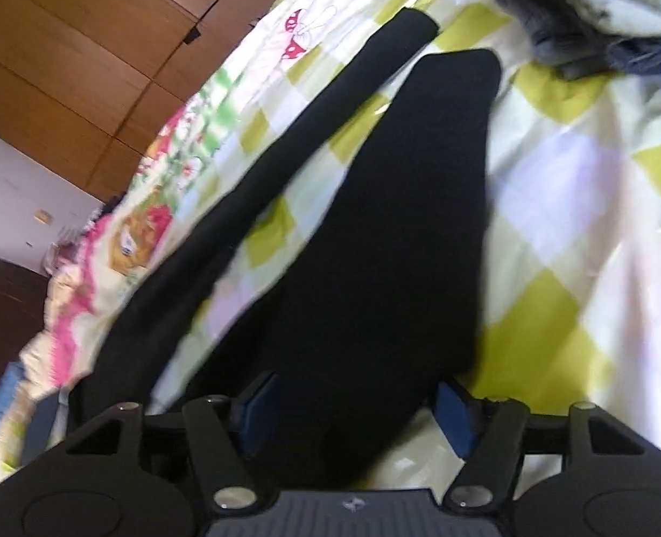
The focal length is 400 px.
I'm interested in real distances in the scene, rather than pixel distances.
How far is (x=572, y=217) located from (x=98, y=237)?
1.42 meters

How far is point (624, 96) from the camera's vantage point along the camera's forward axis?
0.13 meters

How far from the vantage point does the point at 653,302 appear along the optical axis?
0.292ft

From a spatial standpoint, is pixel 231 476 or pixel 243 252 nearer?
pixel 231 476

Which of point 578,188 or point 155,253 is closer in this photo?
point 578,188

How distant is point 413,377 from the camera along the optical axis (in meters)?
0.13

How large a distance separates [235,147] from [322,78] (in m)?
0.18

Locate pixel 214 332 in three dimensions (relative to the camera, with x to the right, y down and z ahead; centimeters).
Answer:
(-9.4, 5.0, 31.1)

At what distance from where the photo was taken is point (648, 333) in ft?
0.28

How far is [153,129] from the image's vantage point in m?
2.12

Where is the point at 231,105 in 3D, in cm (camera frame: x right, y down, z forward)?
(-16.5, -26.8, 60.9)

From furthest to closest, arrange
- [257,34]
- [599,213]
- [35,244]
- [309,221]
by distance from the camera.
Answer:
[35,244] > [257,34] > [309,221] > [599,213]

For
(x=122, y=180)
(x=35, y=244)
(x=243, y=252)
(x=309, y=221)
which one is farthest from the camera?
(x=122, y=180)

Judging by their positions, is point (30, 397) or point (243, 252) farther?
point (30, 397)

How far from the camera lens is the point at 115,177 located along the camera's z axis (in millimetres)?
2235

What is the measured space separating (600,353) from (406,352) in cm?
6.8

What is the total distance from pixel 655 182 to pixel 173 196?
67.0 cm

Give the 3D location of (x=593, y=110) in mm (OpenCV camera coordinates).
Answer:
(116, -73, 140)

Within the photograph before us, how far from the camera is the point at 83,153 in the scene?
2.07 m

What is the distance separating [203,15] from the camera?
1.78 metres

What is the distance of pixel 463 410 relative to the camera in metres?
0.09

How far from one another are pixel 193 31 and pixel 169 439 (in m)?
2.32

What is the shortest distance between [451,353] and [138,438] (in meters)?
0.10
